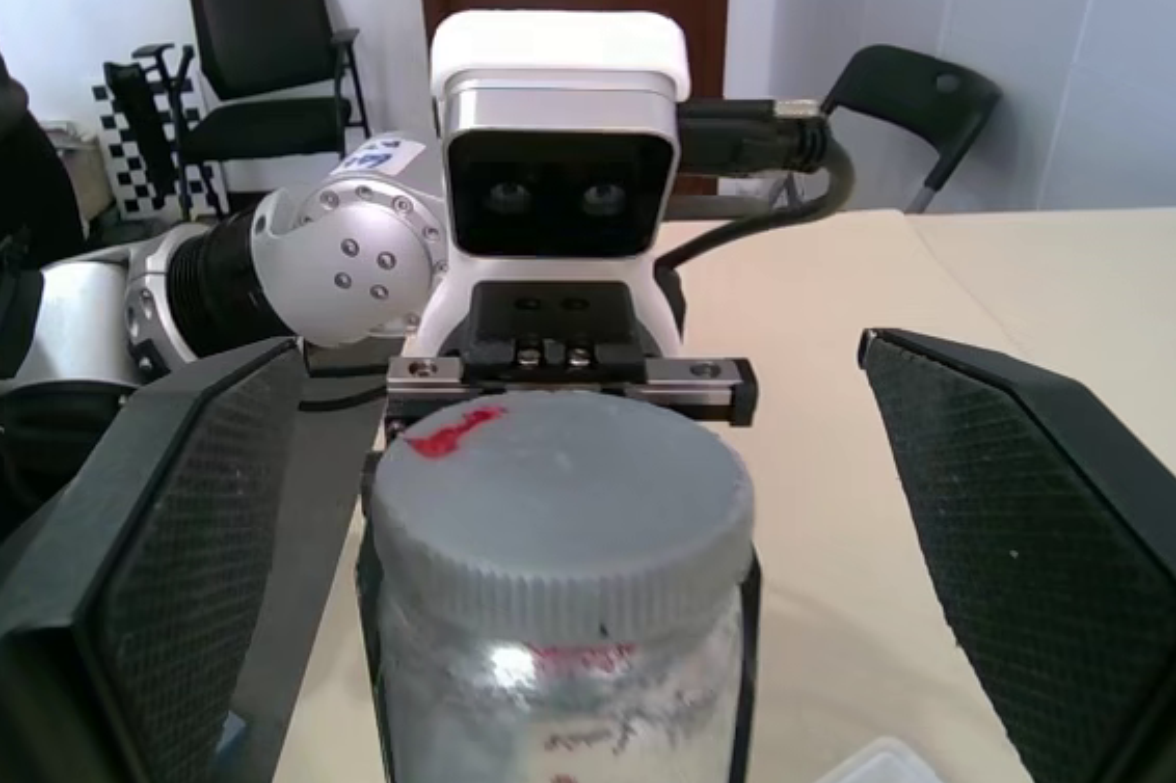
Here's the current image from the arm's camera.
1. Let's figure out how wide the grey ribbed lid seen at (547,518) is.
3.9 centimetres
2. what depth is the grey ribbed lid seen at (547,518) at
8.0 centimetres
